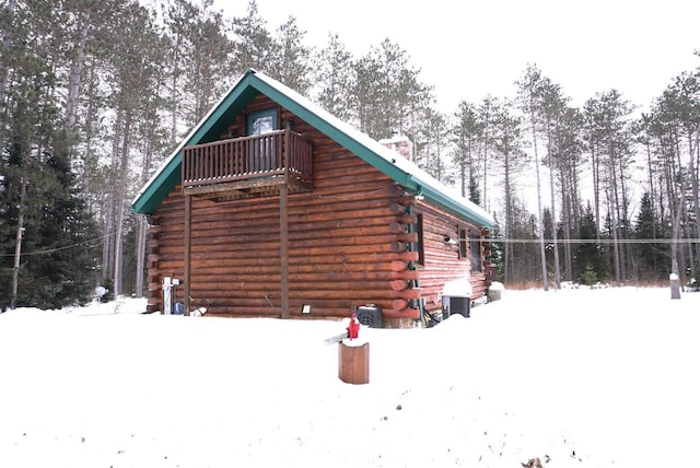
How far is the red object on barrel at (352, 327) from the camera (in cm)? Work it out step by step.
Opposite edges: (354, 311), (351, 340)
True span ≈ 34.5 cm
Span in the image = √((354 - 351)² + (340 - 311)²) = 29 px
Focal length ≈ 430 px
Depth = focal length · true span / span in the image = 430 · 34.5 / 29 = 511.6 cm
